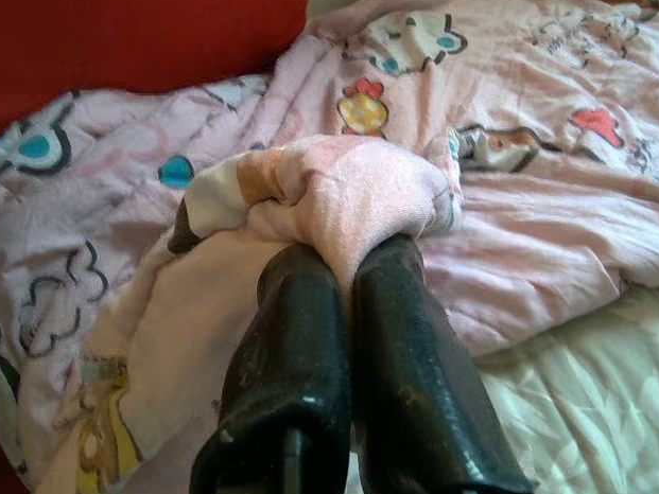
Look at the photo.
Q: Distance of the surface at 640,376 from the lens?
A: 350 mm
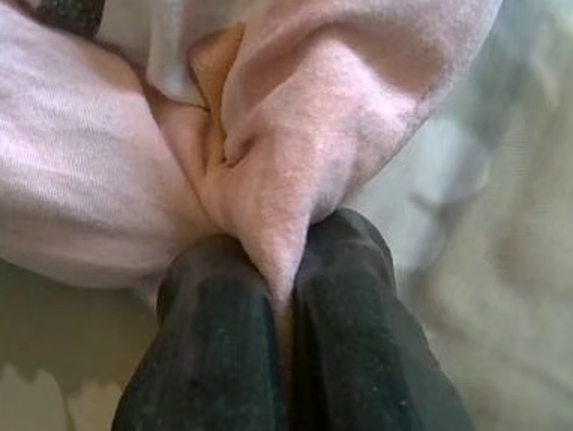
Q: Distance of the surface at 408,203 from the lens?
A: 105 mm
